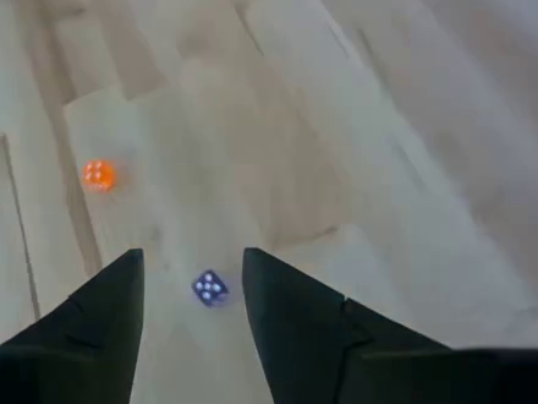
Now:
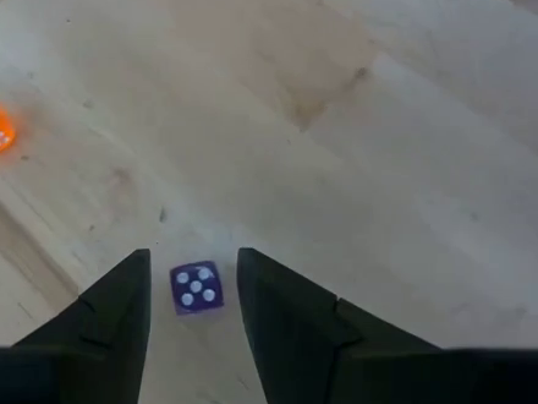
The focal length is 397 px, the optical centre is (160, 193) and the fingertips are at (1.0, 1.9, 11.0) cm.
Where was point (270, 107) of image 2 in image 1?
[260, 227]
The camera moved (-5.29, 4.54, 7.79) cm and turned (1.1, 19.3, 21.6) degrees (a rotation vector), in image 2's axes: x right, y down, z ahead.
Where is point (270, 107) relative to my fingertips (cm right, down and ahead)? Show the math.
Match in image 1: (260, 227)
Lens distortion: small
Without the rotation = (260, 227) rotated by (-1.1, -19.3, -21.6) degrees = (134, 220)
Shift in x = 134 - 270 = -136 px
Pixels from centre = 134 - 160 = -26 px
Depth = (focal length * move right - pixels from centre * move ahead) / shift = (397 * (-5.29) - (-26) * 7.79) / (-136) = (-2100.13 - (-202.54)) / (-136) = -1897.59 / (-136) = 14.0 cm
Right of the camera = (x - centre x) * depth / focal length = (270 - 160) * 14.0 / 397 = 3.9 cm
Down from the camera = (y - centre y) * depth / focal length = (107 - 193) * 14.0 / 397 = -3.0 cm
From the fingertips = (right, down, depth) - fingertips = (3.9, -3.0, 14.0) - (1.0, 1.9, 11.0) = (2.9, -4.9, 3.0) cm
Would the fingertips close on that exact spot? no
